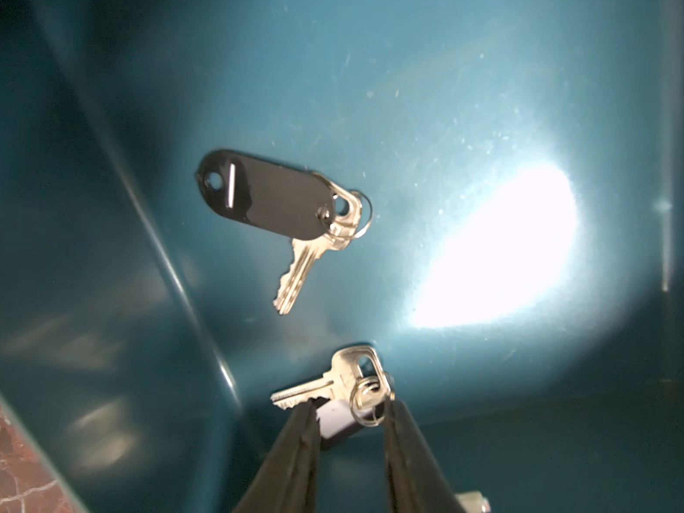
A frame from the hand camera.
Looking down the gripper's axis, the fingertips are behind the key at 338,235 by 3.4 centimeters.
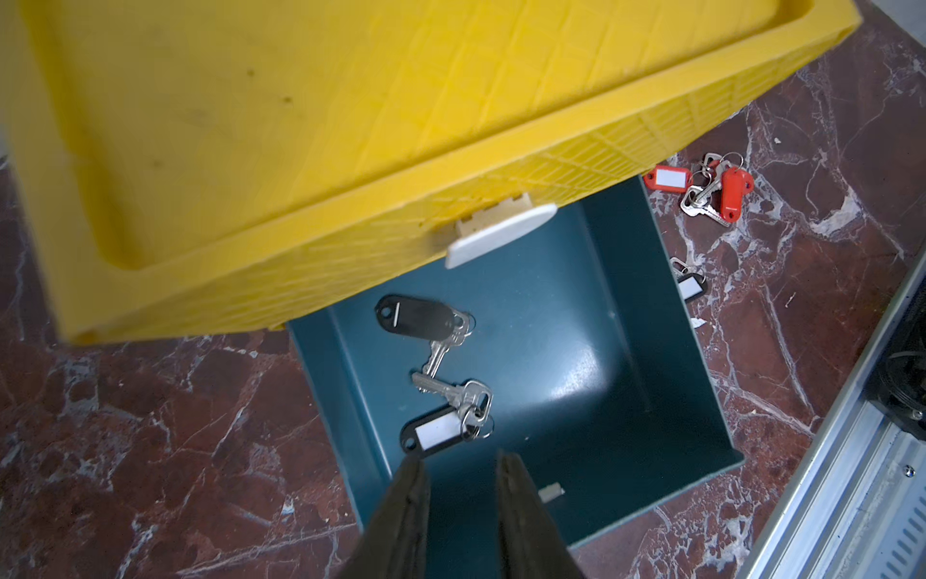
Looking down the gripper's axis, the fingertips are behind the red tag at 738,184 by 26.0 centimeters.
